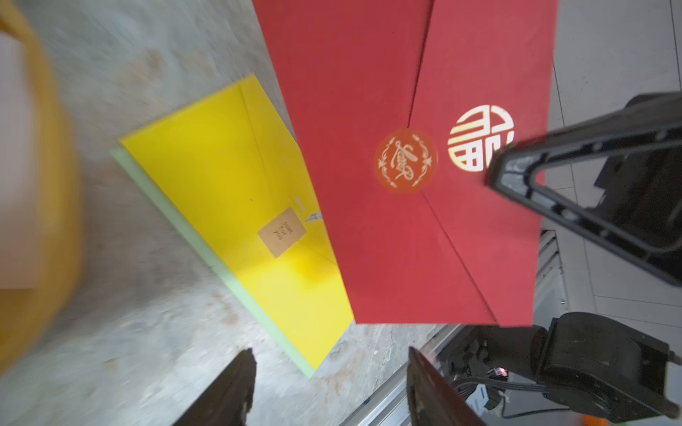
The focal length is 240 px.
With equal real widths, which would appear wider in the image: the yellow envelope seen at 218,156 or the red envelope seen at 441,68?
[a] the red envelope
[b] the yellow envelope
a
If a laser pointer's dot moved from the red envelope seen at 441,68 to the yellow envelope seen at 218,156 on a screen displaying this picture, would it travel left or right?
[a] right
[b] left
b
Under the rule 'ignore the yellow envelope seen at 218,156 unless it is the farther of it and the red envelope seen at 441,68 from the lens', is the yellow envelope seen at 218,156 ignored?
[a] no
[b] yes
a
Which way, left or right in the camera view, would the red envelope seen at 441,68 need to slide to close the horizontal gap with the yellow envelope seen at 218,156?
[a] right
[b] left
b
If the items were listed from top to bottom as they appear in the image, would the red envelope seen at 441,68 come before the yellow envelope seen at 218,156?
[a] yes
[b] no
a
